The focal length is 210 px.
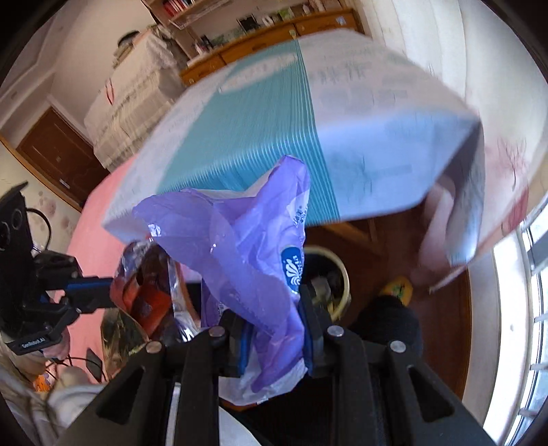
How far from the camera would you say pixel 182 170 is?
21.5 centimetres

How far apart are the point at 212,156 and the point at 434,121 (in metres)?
0.216

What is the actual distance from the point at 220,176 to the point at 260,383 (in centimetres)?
18.5

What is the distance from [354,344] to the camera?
6.8 cm

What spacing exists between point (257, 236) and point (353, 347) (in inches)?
2.42

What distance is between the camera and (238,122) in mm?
215

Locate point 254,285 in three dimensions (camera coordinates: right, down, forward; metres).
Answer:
(-0.008, 0.020, 0.083)

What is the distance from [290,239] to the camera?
10.9 centimetres

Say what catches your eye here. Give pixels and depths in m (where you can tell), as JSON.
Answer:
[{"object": "crumpled purple plastic wrapper", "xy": [240, 247]}, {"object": "round bin", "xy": [329, 274]}, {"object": "wooden dresser", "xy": [274, 38]}, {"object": "yellow slipper", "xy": [397, 290], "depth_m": 0.573}]

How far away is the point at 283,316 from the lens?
0.268 ft

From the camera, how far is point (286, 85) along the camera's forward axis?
0.225m

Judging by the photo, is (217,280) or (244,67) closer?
(217,280)

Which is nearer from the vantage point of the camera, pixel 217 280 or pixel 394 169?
pixel 217 280

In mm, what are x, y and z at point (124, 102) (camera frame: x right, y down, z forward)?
(-1123, -999, 1024)

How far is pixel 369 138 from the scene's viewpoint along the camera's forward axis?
0.148 meters

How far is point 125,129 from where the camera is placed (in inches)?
46.05

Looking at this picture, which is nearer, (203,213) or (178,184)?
(203,213)
